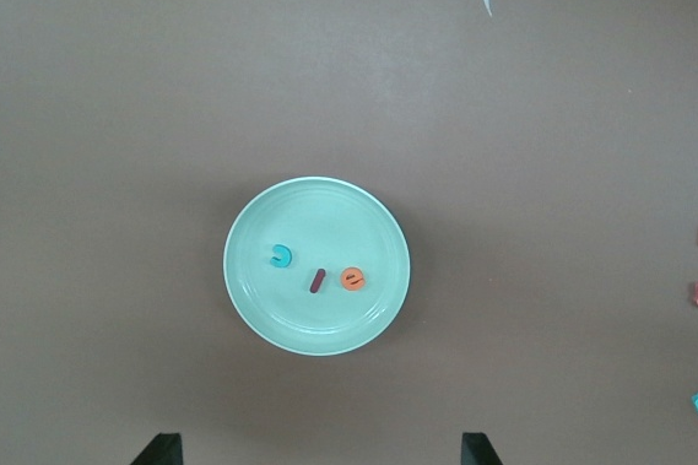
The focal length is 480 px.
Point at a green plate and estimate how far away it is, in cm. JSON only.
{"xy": [317, 333], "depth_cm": 53.7}
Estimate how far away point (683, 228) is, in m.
0.510
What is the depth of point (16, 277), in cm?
53.5
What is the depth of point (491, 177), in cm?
49.8
